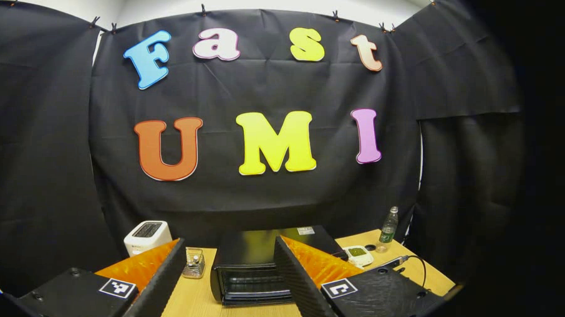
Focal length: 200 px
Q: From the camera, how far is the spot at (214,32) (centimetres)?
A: Roughly 75.2 cm from the viewpoint.
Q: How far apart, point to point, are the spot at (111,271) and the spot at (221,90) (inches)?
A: I'd say 32.8 in.
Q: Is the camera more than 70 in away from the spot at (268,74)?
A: No
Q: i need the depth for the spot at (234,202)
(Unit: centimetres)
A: Depth: 77.5 cm.
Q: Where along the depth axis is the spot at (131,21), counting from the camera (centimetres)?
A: Its depth is about 64.3 cm.
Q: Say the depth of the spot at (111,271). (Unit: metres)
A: 0.060 m or so.
